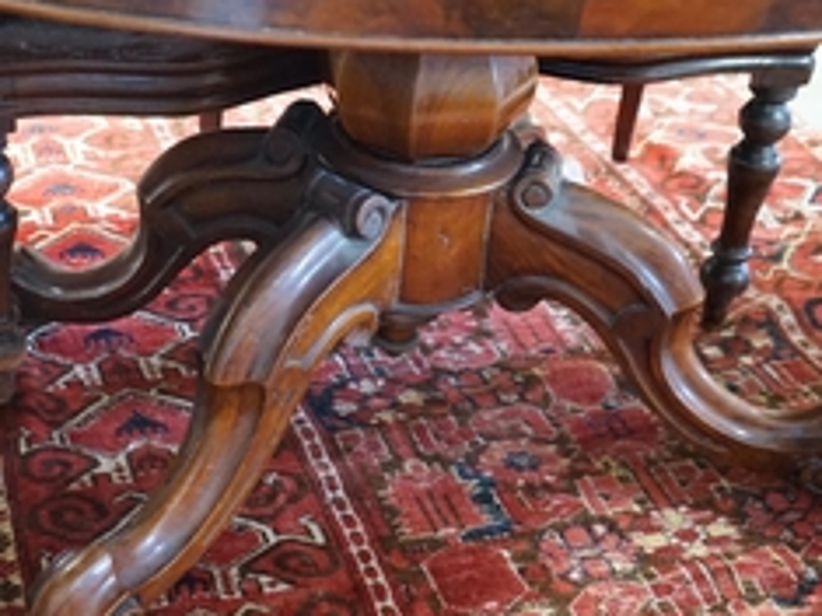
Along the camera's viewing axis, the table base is 207 centimetres out.
